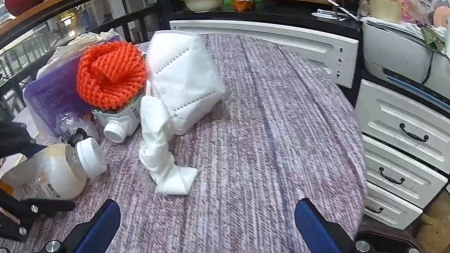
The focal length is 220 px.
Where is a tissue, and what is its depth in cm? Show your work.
Pixel: (172, 179)
Edge pixels: (140, 107), (182, 194)
Apparent size = sqrt((182 - 140)**2 + (194 - 107)**2) = 97 px
Physical size ~ 9.0 cm
Depth = focal length * physical size / apparent size = 220 * 9.0 / 97 = 20.4 cm
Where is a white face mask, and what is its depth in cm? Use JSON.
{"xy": [184, 78], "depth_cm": 22.3}
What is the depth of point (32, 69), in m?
0.94
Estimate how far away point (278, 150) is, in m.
0.21
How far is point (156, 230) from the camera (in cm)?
16.5
